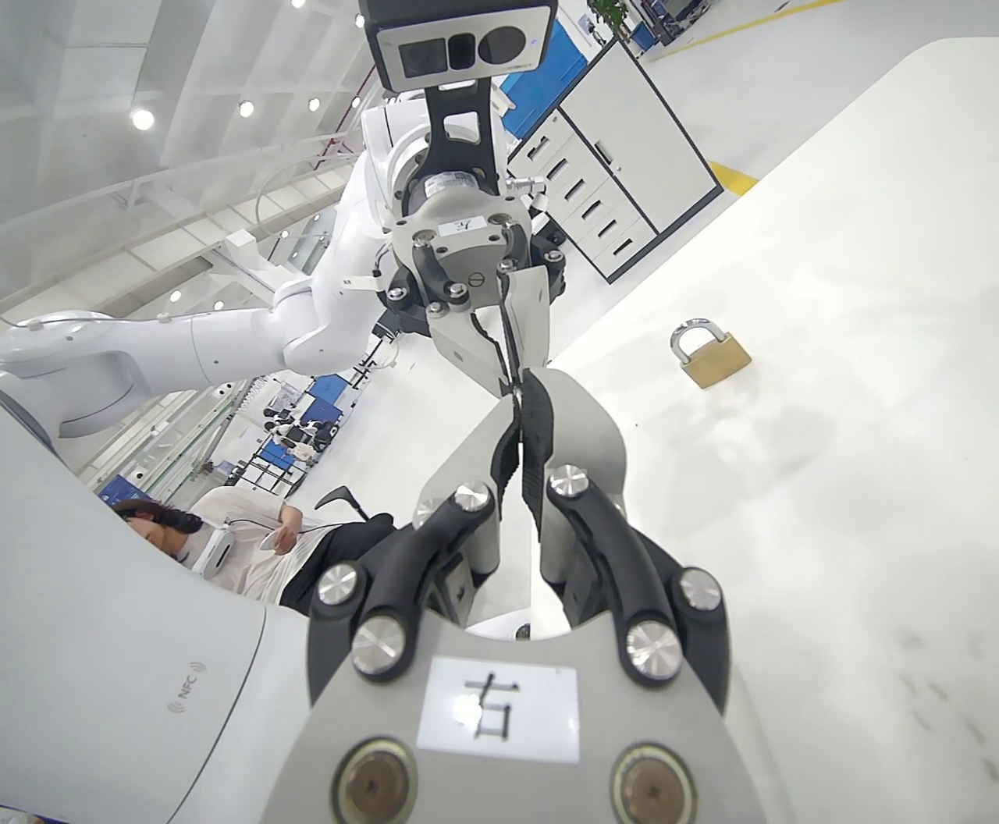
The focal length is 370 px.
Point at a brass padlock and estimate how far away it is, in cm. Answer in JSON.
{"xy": [710, 354], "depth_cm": 29.6}
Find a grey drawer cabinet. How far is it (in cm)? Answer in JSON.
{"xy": [616, 179], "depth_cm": 190.0}
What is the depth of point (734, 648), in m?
0.194
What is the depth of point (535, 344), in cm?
16.8
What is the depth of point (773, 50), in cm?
246.7
